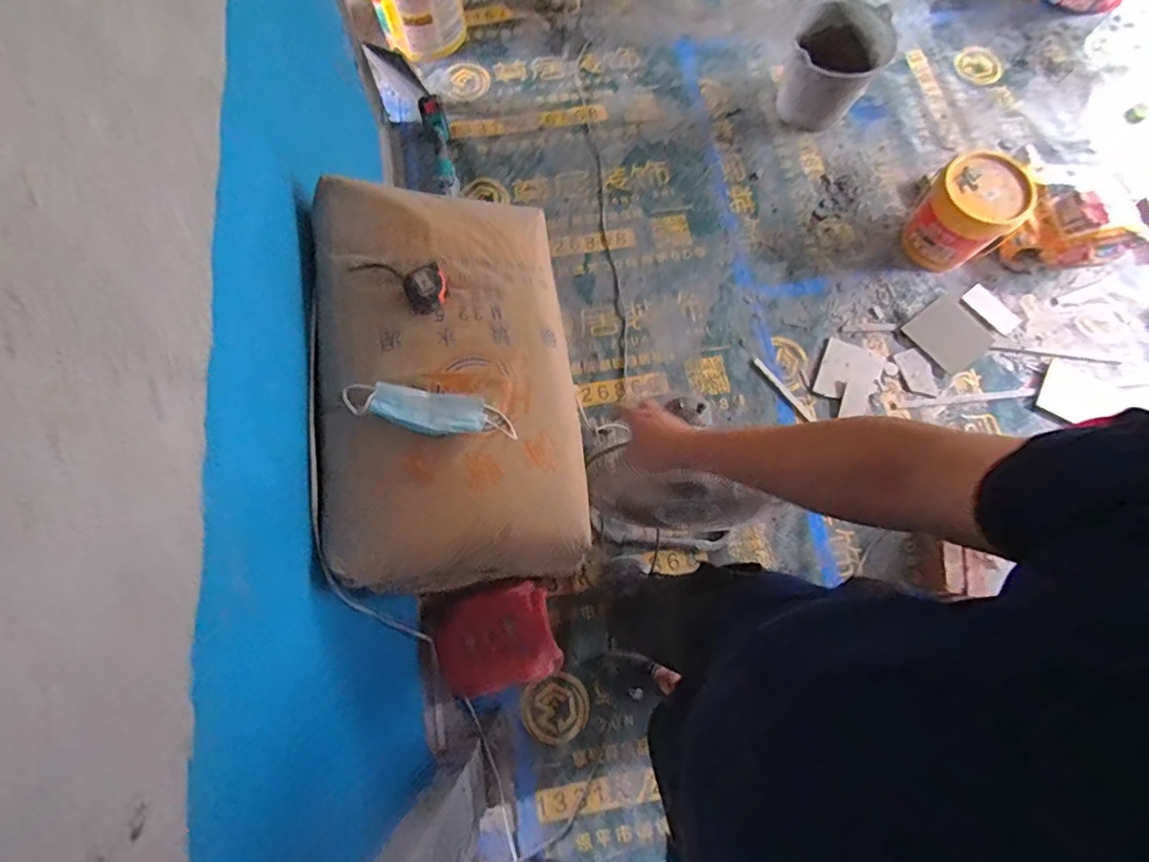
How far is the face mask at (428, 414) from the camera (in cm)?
81.8
